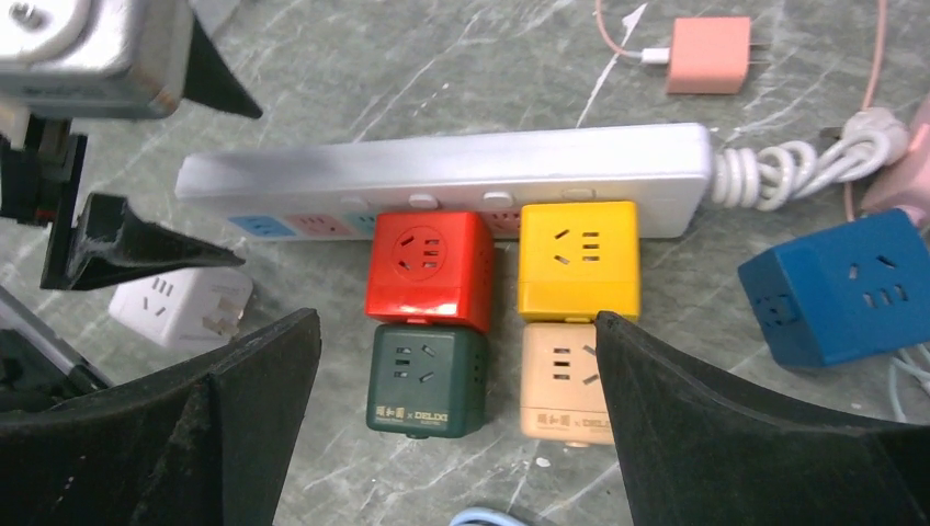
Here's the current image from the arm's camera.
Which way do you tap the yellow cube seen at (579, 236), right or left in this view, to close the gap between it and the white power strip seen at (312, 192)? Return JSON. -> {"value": "left"}
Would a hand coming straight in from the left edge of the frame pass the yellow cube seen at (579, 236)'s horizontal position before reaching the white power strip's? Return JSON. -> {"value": "no"}
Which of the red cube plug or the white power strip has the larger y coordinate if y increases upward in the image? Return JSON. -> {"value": "the white power strip"}
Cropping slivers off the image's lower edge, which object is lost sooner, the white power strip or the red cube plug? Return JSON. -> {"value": "the red cube plug"}
